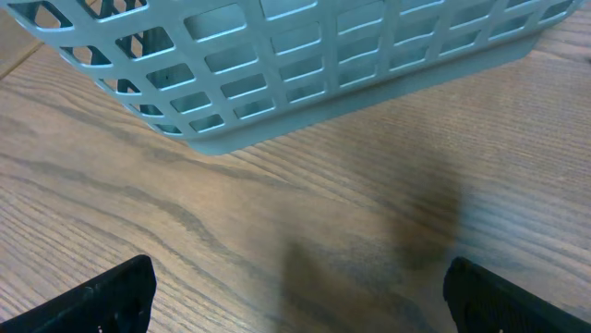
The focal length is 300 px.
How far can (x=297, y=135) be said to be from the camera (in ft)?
0.802

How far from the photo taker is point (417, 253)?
0.604ft

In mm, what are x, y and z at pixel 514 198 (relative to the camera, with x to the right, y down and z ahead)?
(139, 20, 190)

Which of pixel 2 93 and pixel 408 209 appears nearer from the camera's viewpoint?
pixel 408 209

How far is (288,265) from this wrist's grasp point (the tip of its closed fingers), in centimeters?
10.4

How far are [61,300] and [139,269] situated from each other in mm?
23

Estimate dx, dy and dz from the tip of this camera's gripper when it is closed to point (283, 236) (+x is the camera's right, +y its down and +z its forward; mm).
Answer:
(-9, 13, 110)

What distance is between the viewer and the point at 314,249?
0.197 m

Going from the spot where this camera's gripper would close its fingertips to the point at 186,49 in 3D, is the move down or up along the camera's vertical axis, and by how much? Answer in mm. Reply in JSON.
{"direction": "up", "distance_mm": 90}

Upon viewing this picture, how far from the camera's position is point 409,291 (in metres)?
0.175

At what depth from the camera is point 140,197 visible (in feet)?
0.791

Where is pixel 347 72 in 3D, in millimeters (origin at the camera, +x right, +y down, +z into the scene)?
(32, -60, 190)

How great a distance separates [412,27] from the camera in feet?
0.587

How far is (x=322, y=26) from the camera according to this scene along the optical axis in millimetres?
152

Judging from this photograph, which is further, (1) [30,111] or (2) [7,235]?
(1) [30,111]

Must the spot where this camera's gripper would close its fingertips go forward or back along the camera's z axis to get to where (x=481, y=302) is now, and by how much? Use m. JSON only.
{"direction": "back", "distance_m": 0.018}

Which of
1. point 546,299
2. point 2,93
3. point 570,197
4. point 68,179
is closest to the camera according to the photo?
point 546,299

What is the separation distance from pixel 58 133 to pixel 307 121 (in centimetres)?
25.3

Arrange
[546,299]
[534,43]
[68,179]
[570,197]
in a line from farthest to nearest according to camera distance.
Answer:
[68,179], [534,43], [570,197], [546,299]

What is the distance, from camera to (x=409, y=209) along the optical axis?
199 mm

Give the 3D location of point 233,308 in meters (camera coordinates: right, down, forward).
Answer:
(-0.041, 0.088, 0.187)

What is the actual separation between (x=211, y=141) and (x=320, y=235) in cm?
10.6

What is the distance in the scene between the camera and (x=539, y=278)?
16.6 cm

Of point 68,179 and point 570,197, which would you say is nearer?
point 570,197

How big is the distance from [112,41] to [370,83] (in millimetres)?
152

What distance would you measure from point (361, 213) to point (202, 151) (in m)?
0.135

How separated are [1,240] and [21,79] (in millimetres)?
216
